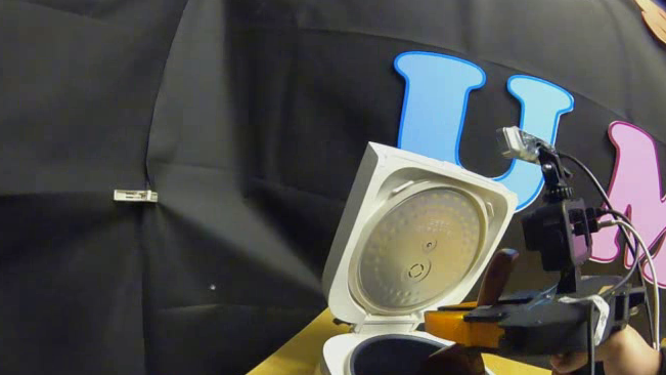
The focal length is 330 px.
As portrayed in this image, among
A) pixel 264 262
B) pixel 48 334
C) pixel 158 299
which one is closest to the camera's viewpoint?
pixel 48 334

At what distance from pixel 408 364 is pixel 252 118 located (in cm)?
60.8

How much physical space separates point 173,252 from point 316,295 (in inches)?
15.05

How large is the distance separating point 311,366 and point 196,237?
1.319 feet

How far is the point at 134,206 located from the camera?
1.852ft

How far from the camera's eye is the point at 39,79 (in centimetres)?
36.6

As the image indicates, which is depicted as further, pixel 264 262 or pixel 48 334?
pixel 264 262

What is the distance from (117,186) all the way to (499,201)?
64.0 centimetres

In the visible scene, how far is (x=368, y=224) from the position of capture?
33.6 centimetres

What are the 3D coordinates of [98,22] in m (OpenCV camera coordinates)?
(-0.413, -0.398, 0.442)

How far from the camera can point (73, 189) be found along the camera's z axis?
0.445 meters

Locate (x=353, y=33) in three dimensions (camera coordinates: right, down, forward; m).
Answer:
(0.056, -0.346, 0.587)

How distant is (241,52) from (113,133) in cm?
34.6

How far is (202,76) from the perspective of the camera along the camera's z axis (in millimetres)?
649

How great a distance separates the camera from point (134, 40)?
520 millimetres

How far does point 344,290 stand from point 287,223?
39.0 centimetres

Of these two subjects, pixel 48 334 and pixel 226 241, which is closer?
pixel 48 334

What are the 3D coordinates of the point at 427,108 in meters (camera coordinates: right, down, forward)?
(0.174, -0.166, 0.568)

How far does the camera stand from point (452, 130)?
0.560m

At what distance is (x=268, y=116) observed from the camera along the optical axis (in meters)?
0.676

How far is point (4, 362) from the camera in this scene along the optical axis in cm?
27.3

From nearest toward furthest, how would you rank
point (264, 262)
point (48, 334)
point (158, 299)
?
1. point (48, 334)
2. point (158, 299)
3. point (264, 262)

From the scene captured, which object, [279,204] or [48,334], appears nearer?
[48,334]
